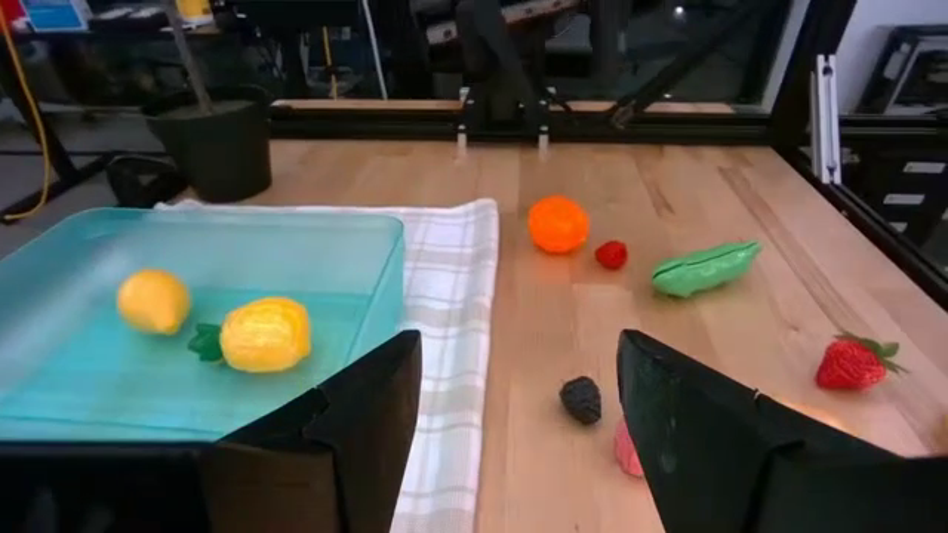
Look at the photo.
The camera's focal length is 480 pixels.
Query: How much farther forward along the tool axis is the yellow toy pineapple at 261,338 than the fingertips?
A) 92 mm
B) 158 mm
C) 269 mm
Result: B) 158 mm
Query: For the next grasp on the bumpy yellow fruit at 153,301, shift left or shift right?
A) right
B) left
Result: B) left
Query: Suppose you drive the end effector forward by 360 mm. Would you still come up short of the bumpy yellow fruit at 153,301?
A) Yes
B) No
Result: B) No
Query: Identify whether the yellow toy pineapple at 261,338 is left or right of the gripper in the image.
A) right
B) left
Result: B) left
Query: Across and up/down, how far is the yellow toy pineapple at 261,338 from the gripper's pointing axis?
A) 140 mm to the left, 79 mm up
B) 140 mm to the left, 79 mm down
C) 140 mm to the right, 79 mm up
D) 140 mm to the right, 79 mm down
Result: B) 140 mm to the left, 79 mm down
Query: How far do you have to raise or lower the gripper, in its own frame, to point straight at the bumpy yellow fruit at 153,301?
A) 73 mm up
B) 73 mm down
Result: B) 73 mm down
